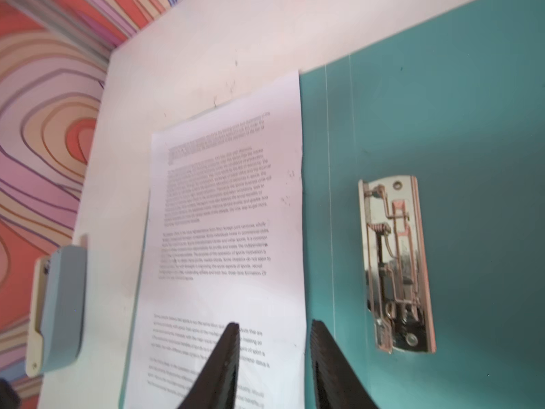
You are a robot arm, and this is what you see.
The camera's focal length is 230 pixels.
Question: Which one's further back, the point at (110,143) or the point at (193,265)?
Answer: the point at (110,143)

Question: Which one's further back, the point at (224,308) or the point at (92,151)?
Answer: the point at (92,151)

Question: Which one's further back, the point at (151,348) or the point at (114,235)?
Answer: the point at (114,235)

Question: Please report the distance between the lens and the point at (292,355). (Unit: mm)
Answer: 167 millimeters

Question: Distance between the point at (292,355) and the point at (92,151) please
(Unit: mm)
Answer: 466 millimeters

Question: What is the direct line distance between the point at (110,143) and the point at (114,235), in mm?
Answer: 160 millimeters

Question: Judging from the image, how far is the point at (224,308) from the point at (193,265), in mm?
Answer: 56 millimeters

